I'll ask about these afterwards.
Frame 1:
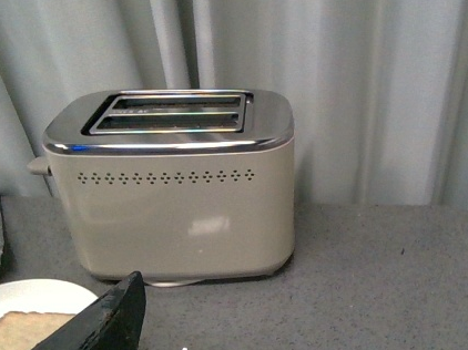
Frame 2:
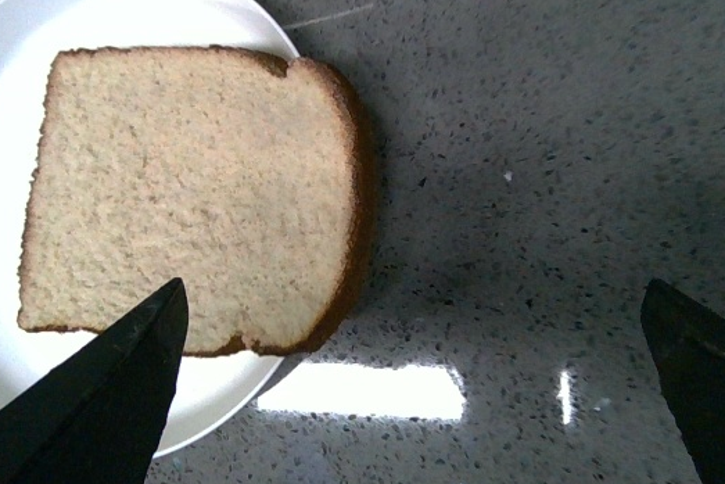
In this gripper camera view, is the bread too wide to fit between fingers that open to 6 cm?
Yes
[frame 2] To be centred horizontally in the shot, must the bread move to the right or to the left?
Right
